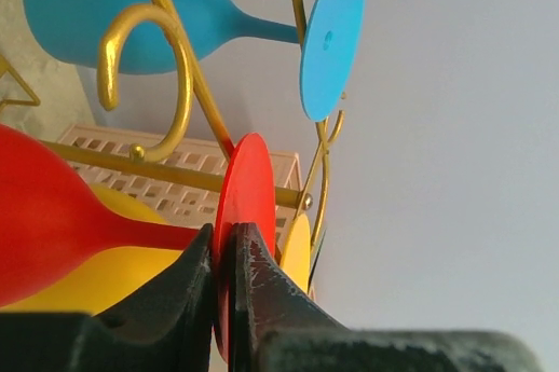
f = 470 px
Query: Is the yellow bowl near [118, 271] rightward of where the gripper currently is?
(A) Yes (B) No
Result: (B)
